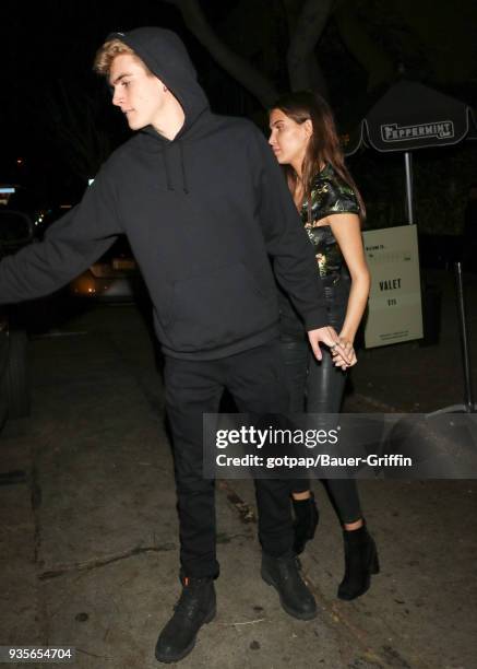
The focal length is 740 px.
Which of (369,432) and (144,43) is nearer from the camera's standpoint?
(144,43)

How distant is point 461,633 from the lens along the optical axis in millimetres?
2910

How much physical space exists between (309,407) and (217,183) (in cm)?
112

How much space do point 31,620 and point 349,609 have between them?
1.34 meters

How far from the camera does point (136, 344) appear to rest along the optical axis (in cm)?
884

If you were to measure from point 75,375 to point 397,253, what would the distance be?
3419 millimetres

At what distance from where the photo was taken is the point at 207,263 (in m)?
2.61

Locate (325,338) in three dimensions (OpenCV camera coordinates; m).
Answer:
(0.35, 0.02, 2.94)

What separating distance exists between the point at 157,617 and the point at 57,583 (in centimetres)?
58

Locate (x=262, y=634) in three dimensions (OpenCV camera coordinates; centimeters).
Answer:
(10, 120, 295)

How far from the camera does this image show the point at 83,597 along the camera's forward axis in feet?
10.7

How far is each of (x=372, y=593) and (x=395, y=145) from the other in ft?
16.1

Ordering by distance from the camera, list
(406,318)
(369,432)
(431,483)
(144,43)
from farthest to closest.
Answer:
1. (406,318)
2. (369,432)
3. (431,483)
4. (144,43)

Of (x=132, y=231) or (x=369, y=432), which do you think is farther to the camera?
(x=369, y=432)

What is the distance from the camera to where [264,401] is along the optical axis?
2891 mm

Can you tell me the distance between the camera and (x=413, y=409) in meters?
5.86

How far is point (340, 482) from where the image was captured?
316 cm

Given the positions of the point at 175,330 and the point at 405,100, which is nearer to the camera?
the point at 175,330

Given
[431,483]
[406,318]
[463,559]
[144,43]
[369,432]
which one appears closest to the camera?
[144,43]

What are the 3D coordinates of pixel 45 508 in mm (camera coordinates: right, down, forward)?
(-1121, 1010, 4270)

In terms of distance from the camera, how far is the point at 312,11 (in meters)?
12.0

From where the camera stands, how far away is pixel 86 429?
5750 mm

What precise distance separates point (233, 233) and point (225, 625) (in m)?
1.61
